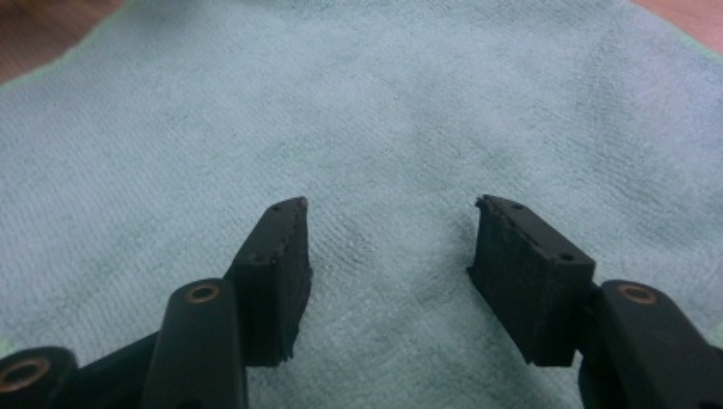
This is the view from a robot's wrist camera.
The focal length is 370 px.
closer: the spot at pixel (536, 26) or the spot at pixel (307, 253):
the spot at pixel (307, 253)
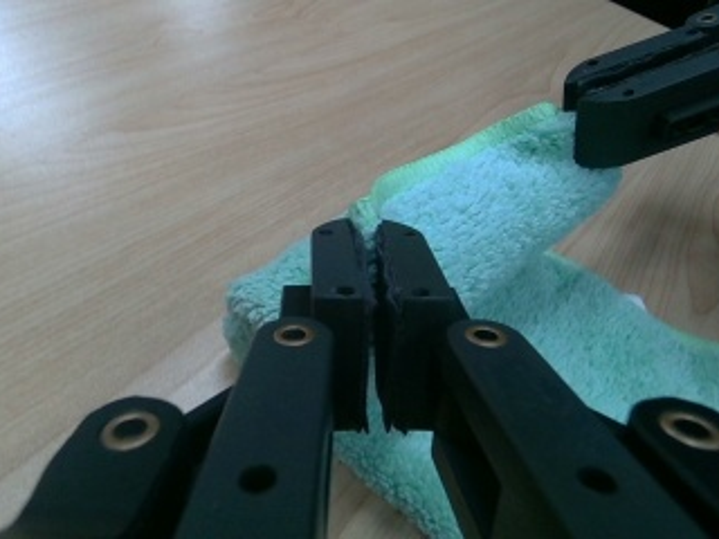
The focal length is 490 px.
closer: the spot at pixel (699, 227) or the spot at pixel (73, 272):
the spot at pixel (73, 272)
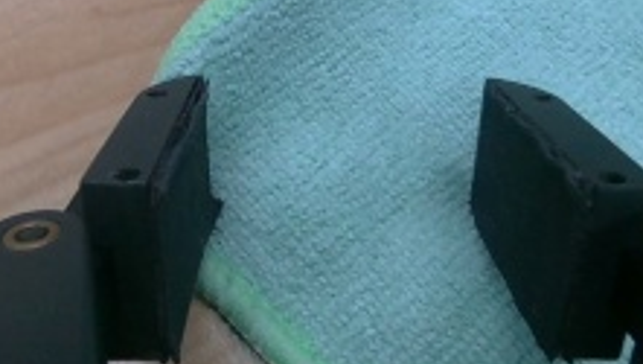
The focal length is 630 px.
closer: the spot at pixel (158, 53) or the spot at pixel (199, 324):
the spot at pixel (199, 324)
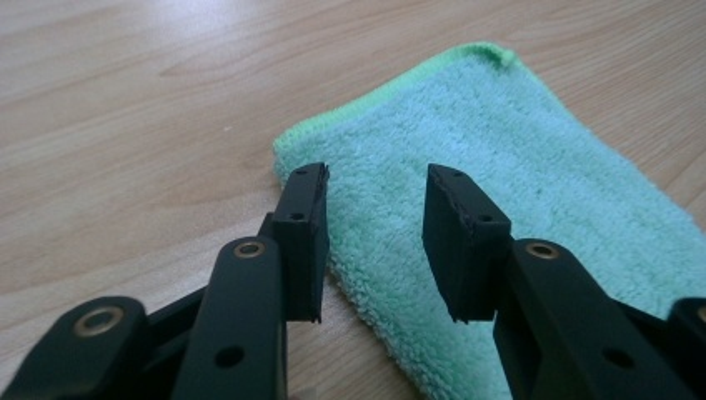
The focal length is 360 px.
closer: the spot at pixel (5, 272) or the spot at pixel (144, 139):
the spot at pixel (5, 272)
